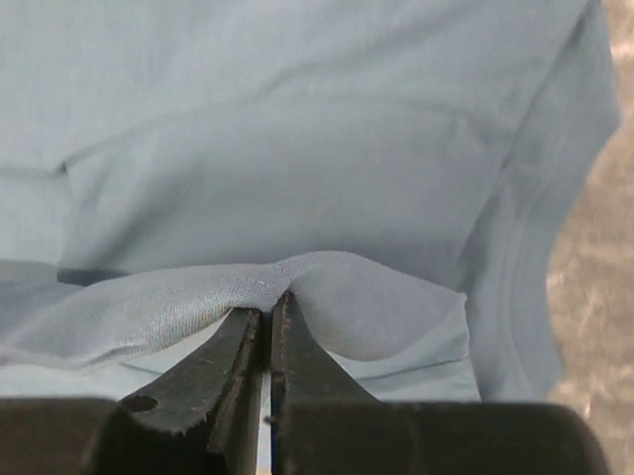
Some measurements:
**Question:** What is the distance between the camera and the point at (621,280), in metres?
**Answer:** 0.310 metres

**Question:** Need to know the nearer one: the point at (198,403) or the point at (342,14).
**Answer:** The point at (198,403)

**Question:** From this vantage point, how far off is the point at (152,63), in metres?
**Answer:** 0.272 metres

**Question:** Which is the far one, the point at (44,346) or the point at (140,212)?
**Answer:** The point at (140,212)

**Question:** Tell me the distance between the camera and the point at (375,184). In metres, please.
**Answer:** 0.291 metres

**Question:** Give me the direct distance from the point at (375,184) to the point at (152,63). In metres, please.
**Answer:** 0.132 metres

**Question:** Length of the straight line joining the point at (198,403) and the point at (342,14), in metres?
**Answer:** 0.245 metres

